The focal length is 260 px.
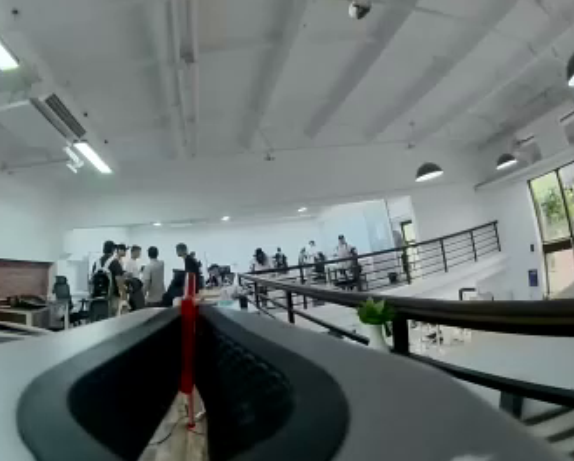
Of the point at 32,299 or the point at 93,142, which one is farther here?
the point at 93,142

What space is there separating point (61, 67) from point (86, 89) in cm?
50.1

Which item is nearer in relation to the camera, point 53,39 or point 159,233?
point 53,39

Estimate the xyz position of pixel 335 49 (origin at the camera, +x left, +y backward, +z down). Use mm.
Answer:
(-825, -3249, -2416)

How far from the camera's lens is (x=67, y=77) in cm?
198.5

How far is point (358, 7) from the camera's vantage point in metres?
1.709

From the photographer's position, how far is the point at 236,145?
5.263m

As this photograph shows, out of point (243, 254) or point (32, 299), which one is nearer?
point (32, 299)

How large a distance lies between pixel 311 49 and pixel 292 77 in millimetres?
584

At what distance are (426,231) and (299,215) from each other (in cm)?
319.3

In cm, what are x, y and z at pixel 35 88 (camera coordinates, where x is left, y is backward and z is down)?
(226.8, -145.8, -128.7)

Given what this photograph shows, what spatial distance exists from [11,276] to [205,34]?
4.671m

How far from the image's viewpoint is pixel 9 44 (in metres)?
1.086

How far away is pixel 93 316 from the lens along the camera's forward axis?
9.691 feet

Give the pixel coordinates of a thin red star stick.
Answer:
[189, 358]

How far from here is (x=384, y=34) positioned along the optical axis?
10.014ft

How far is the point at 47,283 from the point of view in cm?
380.4

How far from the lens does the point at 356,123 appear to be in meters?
5.492
